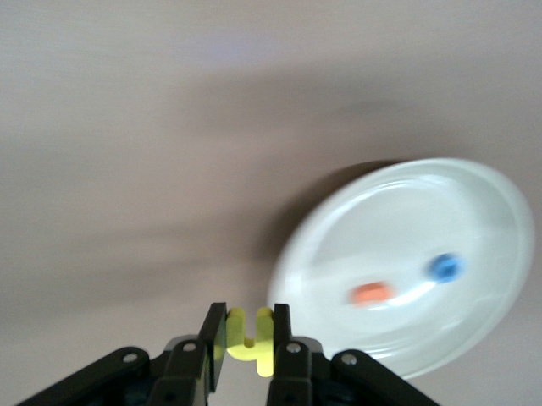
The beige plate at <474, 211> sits 24.6 centimeters from the camera.
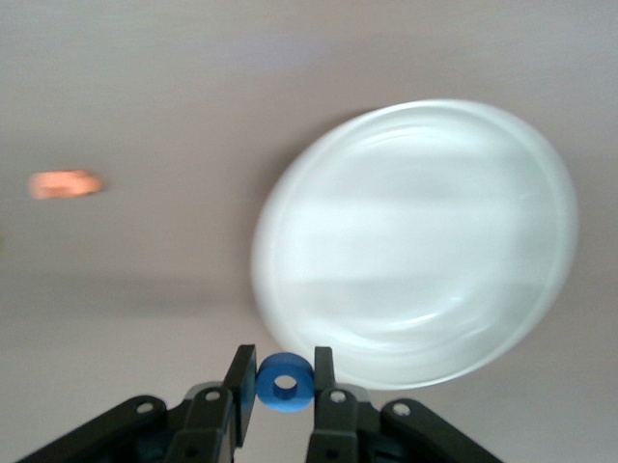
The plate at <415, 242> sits 25.3 centimeters from the camera.
